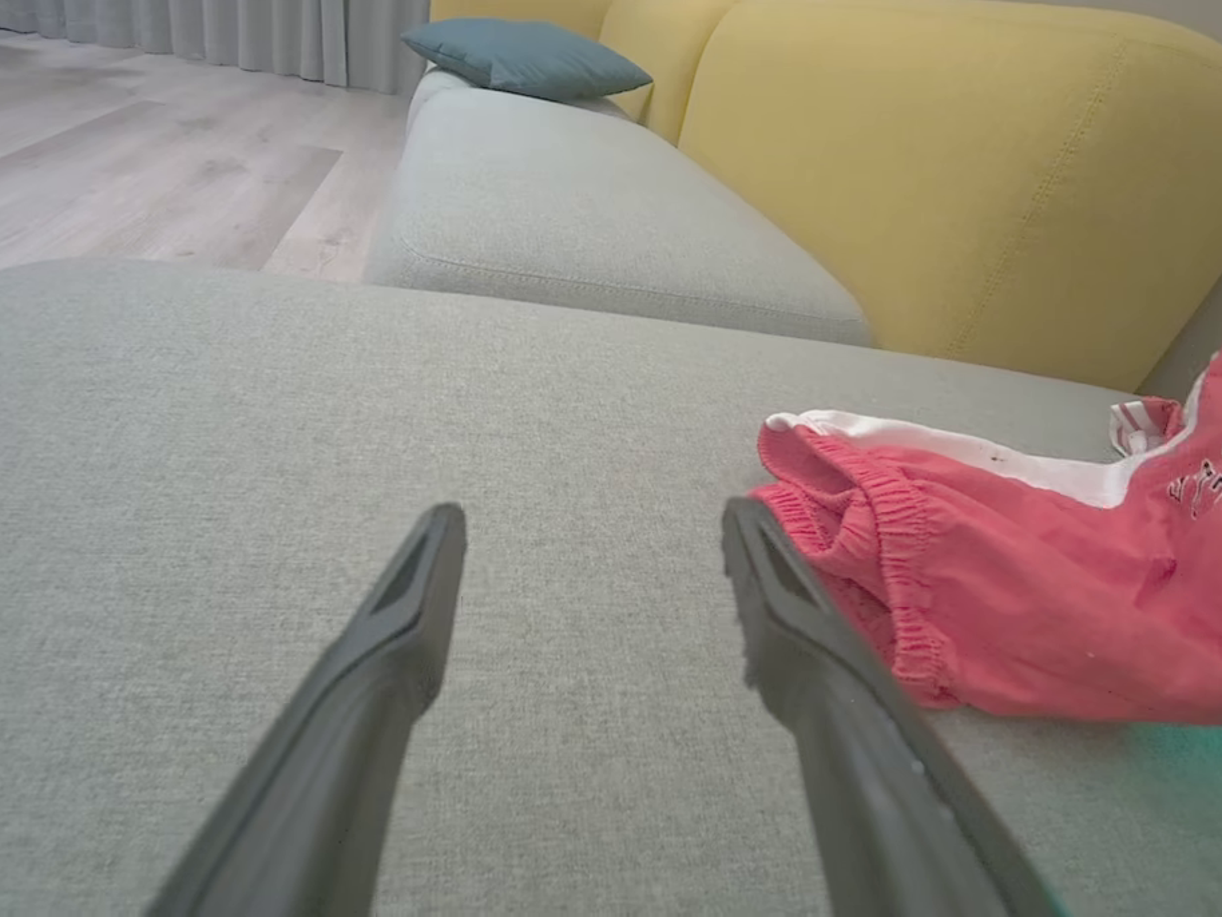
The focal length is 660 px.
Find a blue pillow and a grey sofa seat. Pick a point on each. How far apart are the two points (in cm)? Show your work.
Blue pillow: pixel (510, 56), depth: about 150.9 cm
Grey sofa seat: pixel (87, 491), depth: about 23.2 cm
Offset in the image plane: about 96.3 cm
Depth offset = 150.9 - 23.2 = 127.7 cm
Straight-line distance = sqrt(offset in the image plane^2 + depth offset^2) = sqrt(96.3^2 + 127.7^2) = 159.9 cm
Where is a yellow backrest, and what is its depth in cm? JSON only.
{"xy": [1008, 157], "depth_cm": 63.8}
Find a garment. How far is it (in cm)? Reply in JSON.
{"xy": [1062, 587], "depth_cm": 21.3}
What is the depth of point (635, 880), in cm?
17.2
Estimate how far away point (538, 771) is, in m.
0.186
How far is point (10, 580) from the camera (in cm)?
19.7
